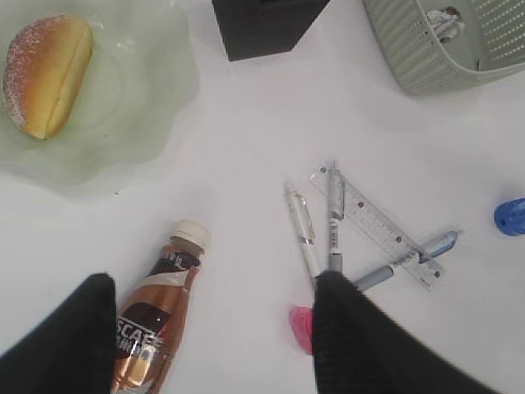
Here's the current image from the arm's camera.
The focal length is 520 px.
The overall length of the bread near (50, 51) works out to 10.8 centimeters.
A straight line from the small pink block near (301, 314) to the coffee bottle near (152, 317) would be 14.0 centimeters long.
